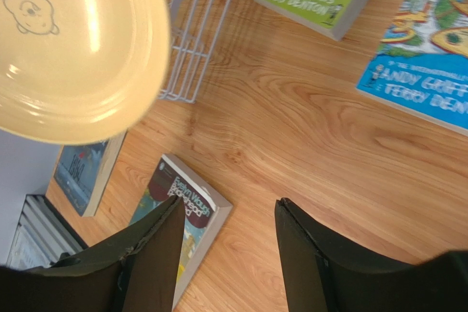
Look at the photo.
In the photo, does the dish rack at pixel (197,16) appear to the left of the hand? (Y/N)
Y.
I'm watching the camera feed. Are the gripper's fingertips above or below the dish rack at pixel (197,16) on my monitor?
Below.
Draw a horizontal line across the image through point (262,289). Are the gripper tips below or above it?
Above.
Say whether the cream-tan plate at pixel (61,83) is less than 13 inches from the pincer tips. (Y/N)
Y.
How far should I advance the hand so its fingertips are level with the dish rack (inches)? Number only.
14.7
